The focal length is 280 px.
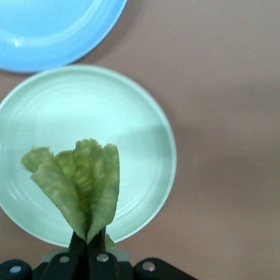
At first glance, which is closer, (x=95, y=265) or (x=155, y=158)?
(x=95, y=265)

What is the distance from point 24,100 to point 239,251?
31.3cm

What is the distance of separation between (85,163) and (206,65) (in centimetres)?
19.3

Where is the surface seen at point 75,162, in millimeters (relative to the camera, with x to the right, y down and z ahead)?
(-37, 13, 160)

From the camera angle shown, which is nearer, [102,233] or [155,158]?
[102,233]

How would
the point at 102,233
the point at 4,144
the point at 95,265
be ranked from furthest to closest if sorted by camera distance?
the point at 4,144
the point at 102,233
the point at 95,265

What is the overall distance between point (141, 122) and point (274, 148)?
158mm

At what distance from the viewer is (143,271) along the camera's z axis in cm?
10.8

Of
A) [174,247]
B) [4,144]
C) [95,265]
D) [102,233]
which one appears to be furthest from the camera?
[174,247]

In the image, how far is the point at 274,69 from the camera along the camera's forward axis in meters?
0.306

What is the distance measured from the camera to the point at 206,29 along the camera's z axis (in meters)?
0.286

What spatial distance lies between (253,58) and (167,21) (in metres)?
0.098

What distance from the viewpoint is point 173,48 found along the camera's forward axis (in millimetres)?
289

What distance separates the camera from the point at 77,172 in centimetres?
15.7

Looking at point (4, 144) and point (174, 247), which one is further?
point (174, 247)

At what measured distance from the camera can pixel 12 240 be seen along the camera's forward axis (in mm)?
338

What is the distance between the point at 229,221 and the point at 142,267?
0.270 meters

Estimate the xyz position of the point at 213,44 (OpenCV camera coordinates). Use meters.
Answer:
(0.074, -0.097, 0.291)

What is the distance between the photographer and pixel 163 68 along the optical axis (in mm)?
294

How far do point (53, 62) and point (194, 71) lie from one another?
0.147 m

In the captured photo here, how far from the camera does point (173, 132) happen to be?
1.039 feet

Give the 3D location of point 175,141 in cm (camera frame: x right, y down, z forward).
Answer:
(3.9, 0.1, 32.0)

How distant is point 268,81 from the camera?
12.20 inches
